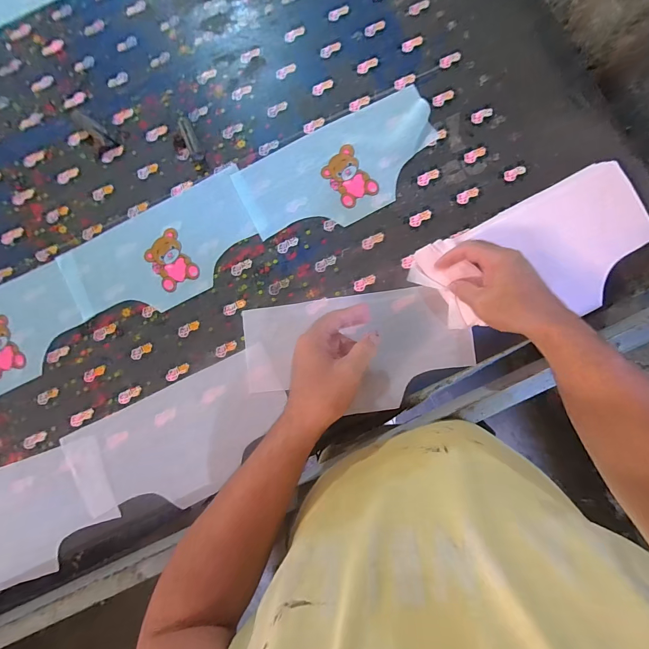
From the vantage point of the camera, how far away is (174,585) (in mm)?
311

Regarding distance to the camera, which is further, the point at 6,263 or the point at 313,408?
the point at 6,263

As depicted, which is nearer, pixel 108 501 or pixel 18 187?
pixel 108 501

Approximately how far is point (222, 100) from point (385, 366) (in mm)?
484

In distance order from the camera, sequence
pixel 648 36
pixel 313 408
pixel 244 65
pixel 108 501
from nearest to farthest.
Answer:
pixel 313 408, pixel 108 501, pixel 244 65, pixel 648 36

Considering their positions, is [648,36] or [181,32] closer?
[181,32]

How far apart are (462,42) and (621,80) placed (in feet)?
1.851

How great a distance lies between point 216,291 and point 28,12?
0.587m

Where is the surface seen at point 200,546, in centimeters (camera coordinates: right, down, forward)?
(-11.9, 21.4, 32.1)

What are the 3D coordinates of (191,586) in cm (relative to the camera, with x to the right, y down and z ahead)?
(-12.3, 24.3, 30.8)

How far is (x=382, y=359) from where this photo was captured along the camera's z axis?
0.479 m

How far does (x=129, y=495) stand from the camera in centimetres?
47.3

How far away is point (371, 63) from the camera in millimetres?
515

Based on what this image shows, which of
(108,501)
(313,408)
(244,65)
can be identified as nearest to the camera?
(313,408)

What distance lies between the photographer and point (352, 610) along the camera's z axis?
221mm

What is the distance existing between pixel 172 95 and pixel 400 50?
1.208ft

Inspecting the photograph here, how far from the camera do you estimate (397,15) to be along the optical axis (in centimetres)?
52.2

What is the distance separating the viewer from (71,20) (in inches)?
21.63

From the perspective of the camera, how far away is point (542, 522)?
0.241 m

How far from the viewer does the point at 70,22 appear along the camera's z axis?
1.806 ft

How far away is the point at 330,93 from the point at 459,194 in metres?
0.254

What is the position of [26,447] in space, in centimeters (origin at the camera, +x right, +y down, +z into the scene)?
(-43.1, 17.8, 48.1)

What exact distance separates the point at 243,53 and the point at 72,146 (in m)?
0.309
